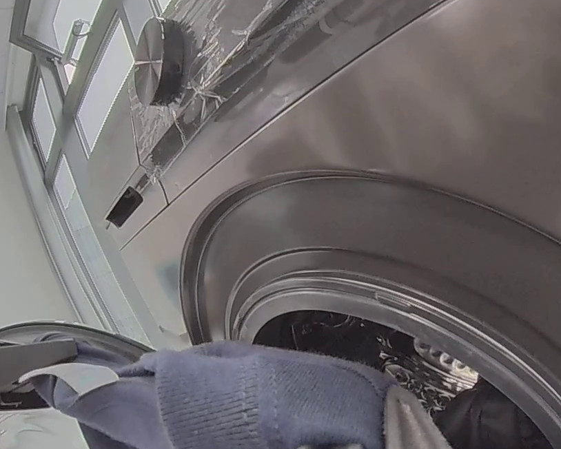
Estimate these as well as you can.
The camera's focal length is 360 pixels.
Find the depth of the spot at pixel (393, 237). I'd say 17.1 cm.
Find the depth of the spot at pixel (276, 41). I'd say 15.8 cm.
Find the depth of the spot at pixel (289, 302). I'd say 24.1 cm.
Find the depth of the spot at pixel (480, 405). I'd say 34.2 cm.
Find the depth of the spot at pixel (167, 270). I'd say 36.1 cm.
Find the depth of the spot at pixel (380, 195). I'd say 16.3 cm.
